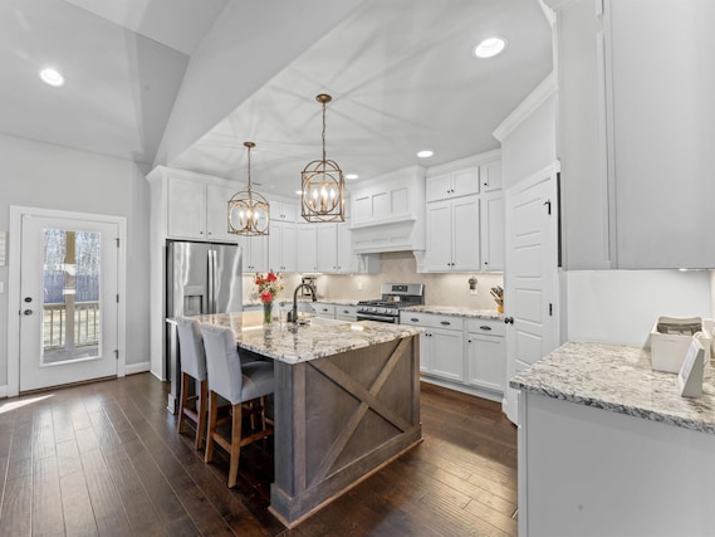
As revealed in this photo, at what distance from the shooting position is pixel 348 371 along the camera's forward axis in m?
2.17

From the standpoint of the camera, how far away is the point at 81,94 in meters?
3.53

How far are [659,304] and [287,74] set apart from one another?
8.43 feet

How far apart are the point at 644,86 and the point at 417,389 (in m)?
2.28

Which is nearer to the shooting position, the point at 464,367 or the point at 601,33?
the point at 601,33

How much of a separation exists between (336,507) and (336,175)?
3763mm

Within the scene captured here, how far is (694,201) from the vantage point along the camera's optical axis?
3.22 ft

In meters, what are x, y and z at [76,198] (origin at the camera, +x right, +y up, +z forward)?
(-3.50, 0.87, 4.08)

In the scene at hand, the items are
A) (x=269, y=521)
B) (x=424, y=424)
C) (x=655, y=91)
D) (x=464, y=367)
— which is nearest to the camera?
(x=655, y=91)

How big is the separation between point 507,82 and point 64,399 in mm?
5181

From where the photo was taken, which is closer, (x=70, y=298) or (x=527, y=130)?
(x=527, y=130)

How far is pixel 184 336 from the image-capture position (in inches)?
104

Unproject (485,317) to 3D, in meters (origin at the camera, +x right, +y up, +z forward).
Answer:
(1.34, -0.51, 3.56)

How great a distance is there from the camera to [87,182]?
164 inches

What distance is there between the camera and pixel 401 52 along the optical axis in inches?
80.9

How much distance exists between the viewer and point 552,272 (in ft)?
8.20

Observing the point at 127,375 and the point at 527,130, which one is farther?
the point at 127,375

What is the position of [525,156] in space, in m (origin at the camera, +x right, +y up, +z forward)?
(1.42, 0.94, 2.88)

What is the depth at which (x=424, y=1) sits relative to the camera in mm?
1683

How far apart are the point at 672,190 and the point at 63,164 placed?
18.1ft

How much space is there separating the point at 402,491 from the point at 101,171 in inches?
196

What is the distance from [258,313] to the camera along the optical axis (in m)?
3.42

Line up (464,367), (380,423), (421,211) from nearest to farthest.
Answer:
(380,423) < (464,367) < (421,211)
